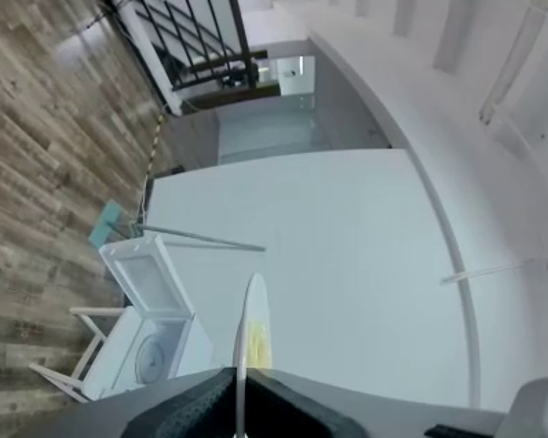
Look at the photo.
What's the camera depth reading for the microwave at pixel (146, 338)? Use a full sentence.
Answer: The microwave at pixel (146, 338) lies at roughly 0.64 meters from the camera.
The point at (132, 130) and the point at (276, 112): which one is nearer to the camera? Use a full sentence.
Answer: Of the point at (276, 112) and the point at (132, 130), the one nearer the lens is the point at (132, 130).
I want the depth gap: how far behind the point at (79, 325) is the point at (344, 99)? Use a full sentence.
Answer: How much farther the point at (344, 99) is than the point at (79, 325) from the camera: 3.34 meters.
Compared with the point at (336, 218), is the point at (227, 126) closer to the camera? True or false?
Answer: false
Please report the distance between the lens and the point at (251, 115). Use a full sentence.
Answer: From the lens, the point at (251, 115) is about 4.99 meters away.
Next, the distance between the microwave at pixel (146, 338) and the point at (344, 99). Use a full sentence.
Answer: The distance separating the microwave at pixel (146, 338) and the point at (344, 99) is roughly 4.80 meters.
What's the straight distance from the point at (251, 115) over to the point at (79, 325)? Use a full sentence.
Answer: The 3D distance between the point at (251, 115) and the point at (79, 325) comes to 5.31 meters.
